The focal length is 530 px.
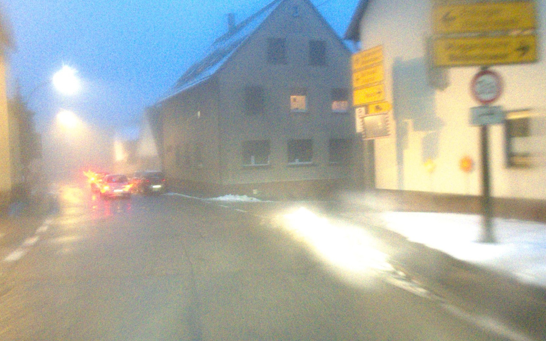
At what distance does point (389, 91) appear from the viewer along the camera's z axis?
16861 mm

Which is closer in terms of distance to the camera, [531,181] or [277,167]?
[531,181]

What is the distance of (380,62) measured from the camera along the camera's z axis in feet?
50.1

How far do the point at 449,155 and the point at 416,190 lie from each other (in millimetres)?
1733

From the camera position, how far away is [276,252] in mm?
10183

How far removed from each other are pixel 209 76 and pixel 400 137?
15684 millimetres

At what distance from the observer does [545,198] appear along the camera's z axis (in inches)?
477

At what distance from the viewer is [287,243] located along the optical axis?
11641 millimetres

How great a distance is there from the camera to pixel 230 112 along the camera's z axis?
98.3 ft

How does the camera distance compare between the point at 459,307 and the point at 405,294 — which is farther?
the point at 405,294

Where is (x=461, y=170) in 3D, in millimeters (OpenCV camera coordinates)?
(5148, 11, 14350)

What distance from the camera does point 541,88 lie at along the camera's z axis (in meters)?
12.1

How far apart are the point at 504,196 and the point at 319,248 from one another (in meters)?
5.43

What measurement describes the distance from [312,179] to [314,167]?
72 centimetres

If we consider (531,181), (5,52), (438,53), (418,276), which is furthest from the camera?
(5,52)

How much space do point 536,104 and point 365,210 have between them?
229 inches

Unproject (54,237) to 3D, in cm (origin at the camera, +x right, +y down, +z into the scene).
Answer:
(-555, 162, 1349)

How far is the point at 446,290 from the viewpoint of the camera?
22.7ft

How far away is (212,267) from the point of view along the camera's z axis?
870 centimetres

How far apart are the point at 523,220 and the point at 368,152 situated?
5076 mm

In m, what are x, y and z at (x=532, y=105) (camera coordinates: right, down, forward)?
(6.07, -1.46, 12.31)

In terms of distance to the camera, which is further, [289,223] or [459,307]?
[289,223]

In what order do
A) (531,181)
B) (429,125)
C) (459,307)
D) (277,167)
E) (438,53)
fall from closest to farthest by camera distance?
(459,307), (438,53), (531,181), (429,125), (277,167)
